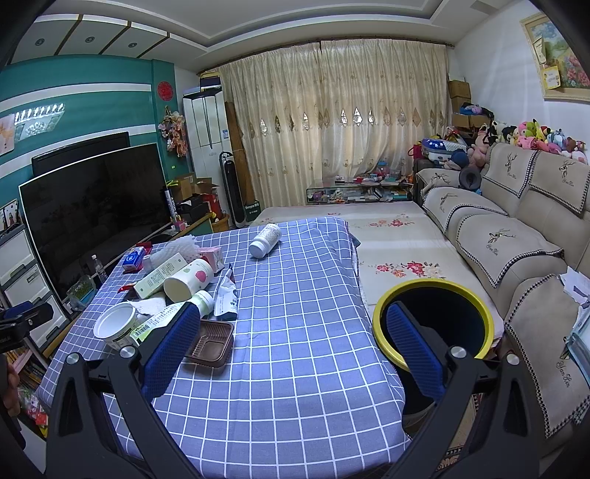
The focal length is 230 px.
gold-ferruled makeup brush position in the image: no gold-ferruled makeup brush in view
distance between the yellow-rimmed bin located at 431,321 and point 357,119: 2.66 meters
